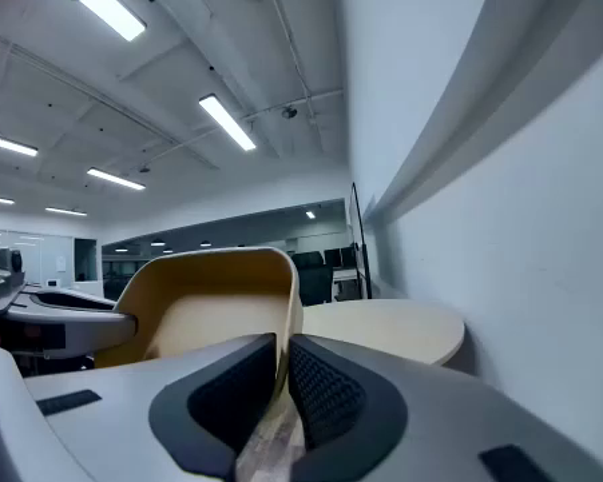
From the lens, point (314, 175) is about 3.9 meters away.
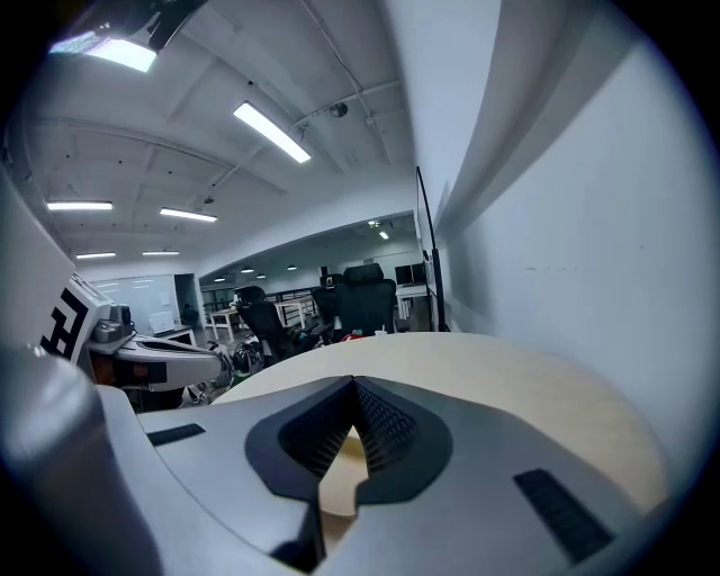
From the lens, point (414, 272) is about 4.2 meters away.
